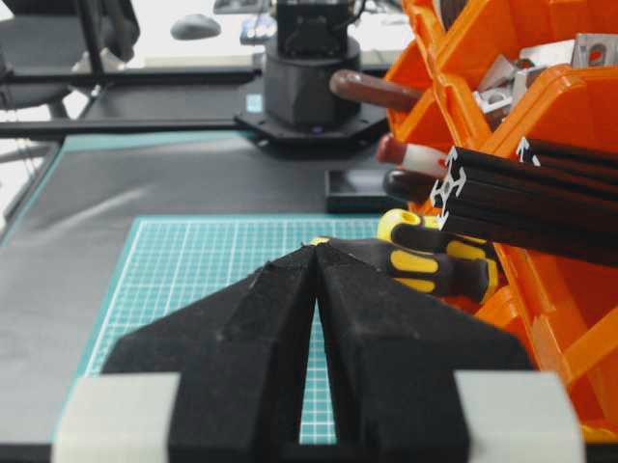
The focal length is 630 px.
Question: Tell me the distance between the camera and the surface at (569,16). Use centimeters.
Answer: Roughly 29.2 centimetres

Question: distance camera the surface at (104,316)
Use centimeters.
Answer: Roughly 50.4 centimetres

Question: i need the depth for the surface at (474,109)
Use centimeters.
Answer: Roughly 27.2 centimetres

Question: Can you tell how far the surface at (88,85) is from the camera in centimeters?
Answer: Roughly 92.7 centimetres

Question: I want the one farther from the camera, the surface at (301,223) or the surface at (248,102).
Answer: The surface at (248,102)

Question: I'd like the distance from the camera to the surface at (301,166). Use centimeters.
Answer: Roughly 67.7 centimetres

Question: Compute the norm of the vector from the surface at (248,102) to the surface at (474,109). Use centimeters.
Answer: Roughly 53.4 centimetres

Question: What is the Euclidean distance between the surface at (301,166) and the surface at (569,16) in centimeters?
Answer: Roughly 40.6 centimetres

